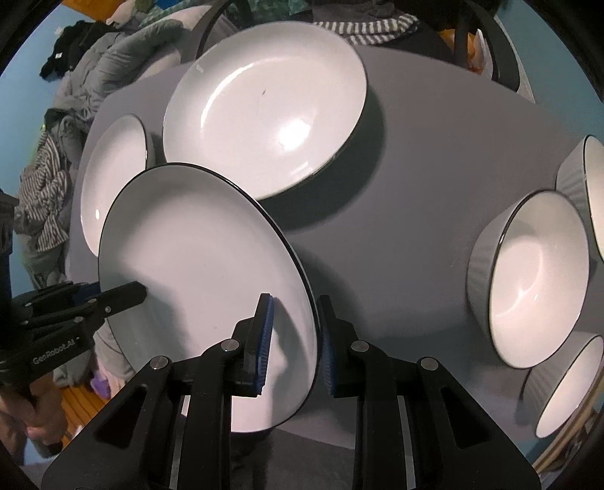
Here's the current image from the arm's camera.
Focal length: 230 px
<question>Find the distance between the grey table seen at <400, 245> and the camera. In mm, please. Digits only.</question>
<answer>147</answer>
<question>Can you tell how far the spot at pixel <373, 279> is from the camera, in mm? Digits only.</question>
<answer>154</answer>
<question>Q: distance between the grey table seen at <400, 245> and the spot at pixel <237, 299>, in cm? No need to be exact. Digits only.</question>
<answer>11</answer>
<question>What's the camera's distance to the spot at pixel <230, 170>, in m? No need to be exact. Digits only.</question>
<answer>0.18</answer>
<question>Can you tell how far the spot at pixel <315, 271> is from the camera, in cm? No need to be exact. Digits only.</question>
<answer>17</answer>
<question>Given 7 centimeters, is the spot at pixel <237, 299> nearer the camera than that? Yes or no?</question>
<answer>No.</answer>
